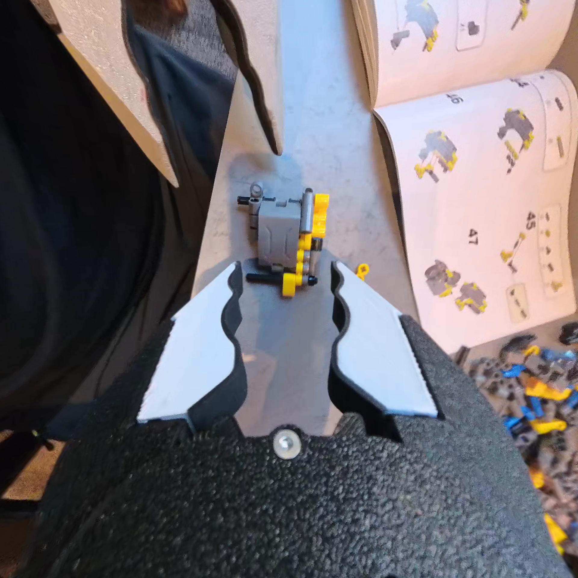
Question: How far into the scene is pixel (x=4, y=540), counting from the camera (mm)? Leave out the unit.
Answer: 199

Question: Pixel (x=148, y=97) or pixel (x=391, y=132): which one is farther away from the camera?
Answer: pixel (x=391, y=132)

Question: What depth does the camera see pixel (x=322, y=55) at (mm)? Leave out the unit.
Answer: 155

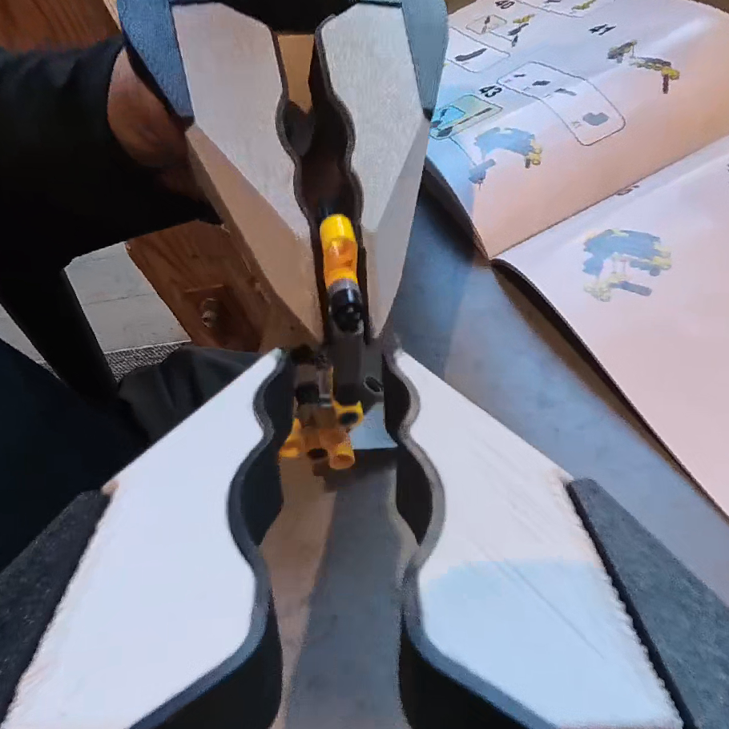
Question: How far into the scene is pixel (x=376, y=212), counting from the camera (mm)? Leave out the unit.
Answer: 160

Question: Pixel (x=341, y=202) or pixel (x=574, y=115): which one is farther away from the camera?
Answer: pixel (x=574, y=115)

Question: What depth does the camera see pixel (x=437, y=364) at (mm)? Leave out the unit.
Answer: 227

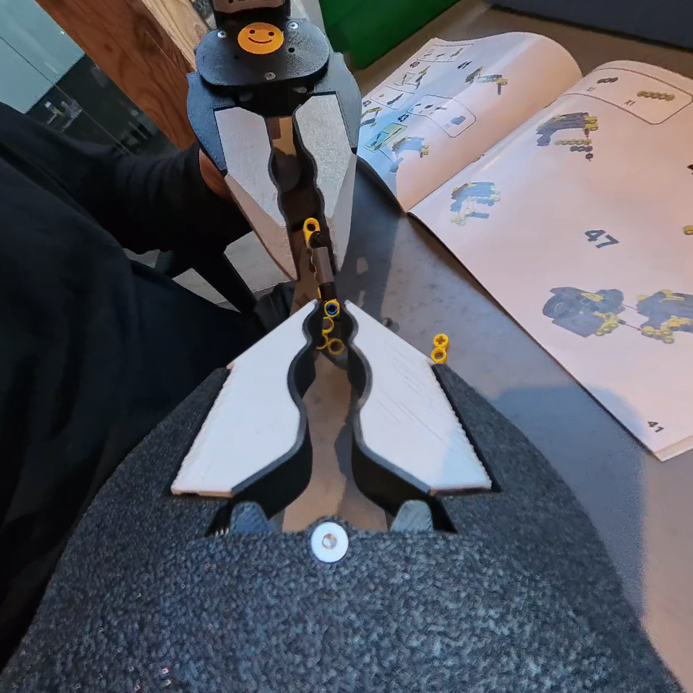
Question: How far into the scene is pixel (x=183, y=178), counting from the camera (mm)? Leave out the unit.
Answer: 289

Question: Pixel (x=42, y=520) or pixel (x=250, y=124): which one is farther away from the camera?
Answer: pixel (x=42, y=520)

Question: What depth does the camera see pixel (x=381, y=423) at (mm)? Leave out the unit.
Answer: 79

